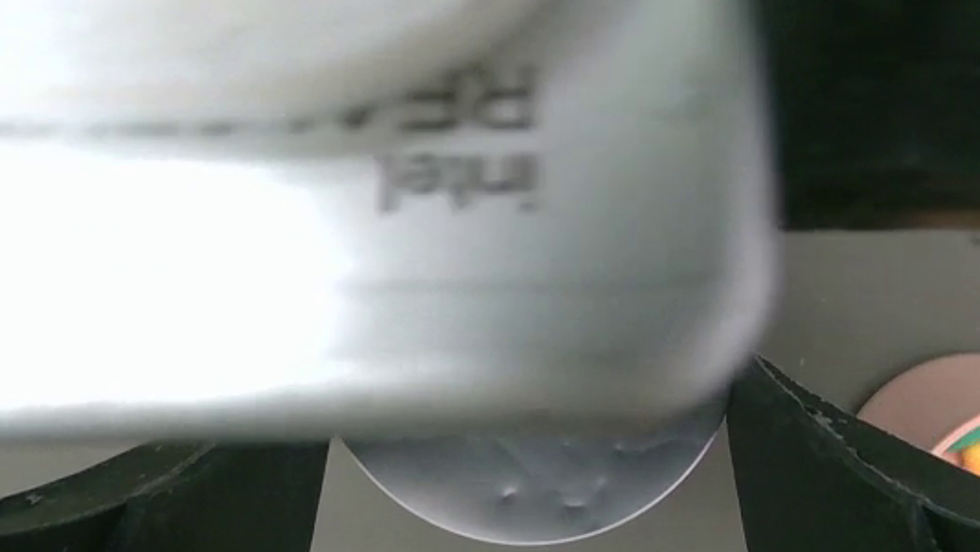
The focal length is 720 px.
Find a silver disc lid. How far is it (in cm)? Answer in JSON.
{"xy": [495, 490], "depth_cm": 14.1}
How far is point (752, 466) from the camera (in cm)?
13.0
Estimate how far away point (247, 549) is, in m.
0.100
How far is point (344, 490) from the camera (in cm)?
21.1
